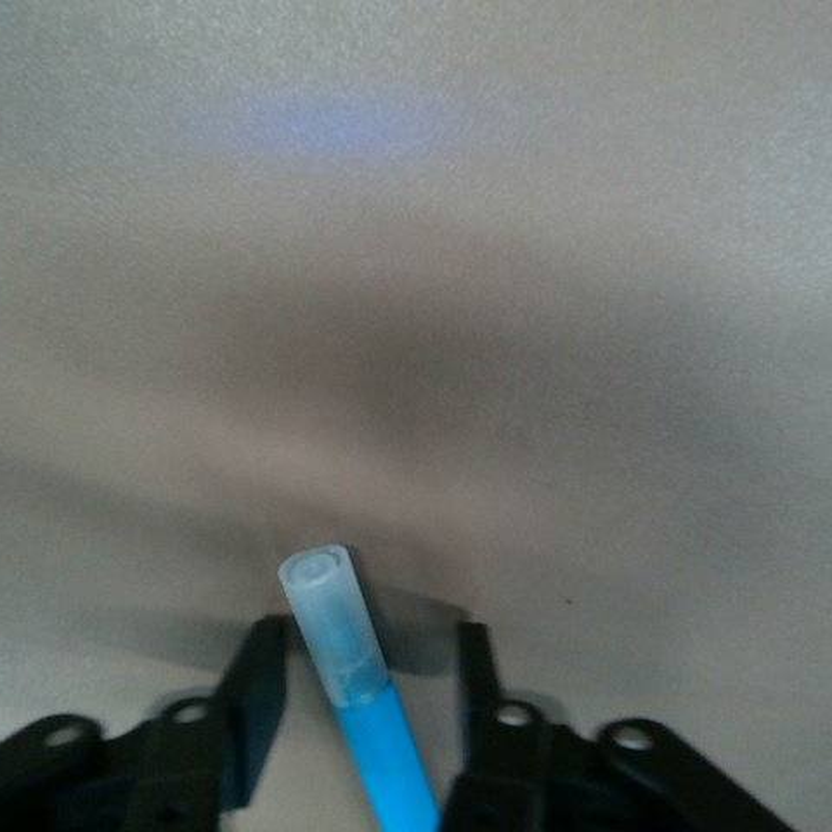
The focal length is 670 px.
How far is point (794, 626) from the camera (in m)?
0.16
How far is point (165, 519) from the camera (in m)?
0.14
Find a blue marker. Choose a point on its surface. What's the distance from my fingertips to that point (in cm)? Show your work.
Where the fingertips would meet: pixel (376, 662), depth: about 16.4 cm
Blue marker: pixel (318, 576), depth: about 14.0 cm
Ahead = object depth - fingertip depth = 14.0 - 16.4 = -2.4 cm
Right of the fingertips: about -1.1 cm
Down from the fingertips: about -2.7 cm
Total distance = sqrt(ahead^2 + right^2 + down^2) = sqrt((-2.4)^2 + (-1.1)^2 + (-2.7)^2) = 3.8 cm
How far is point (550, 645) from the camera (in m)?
0.16
